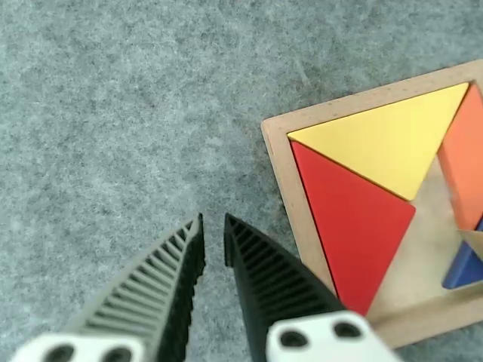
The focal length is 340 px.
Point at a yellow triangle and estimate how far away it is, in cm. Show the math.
Location: (388, 143)
Endpoints: (377, 108), (403, 198)
Span in the image = sqrt((403 - 377)^2 + (198 - 108)^2) = 94 px
Physical span: about 4.7 cm
Depth = focal length * physical span / span in the image = 340 * 4.7 / 94 = 17.0 cm
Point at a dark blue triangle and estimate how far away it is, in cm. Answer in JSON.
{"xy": [465, 271], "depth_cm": 16.3}
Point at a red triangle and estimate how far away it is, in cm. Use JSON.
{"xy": [361, 220], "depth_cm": 16.4}
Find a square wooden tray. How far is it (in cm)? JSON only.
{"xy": [411, 309], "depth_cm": 16.5}
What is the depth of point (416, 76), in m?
0.176
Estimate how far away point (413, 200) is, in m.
0.172
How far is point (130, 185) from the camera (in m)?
0.171
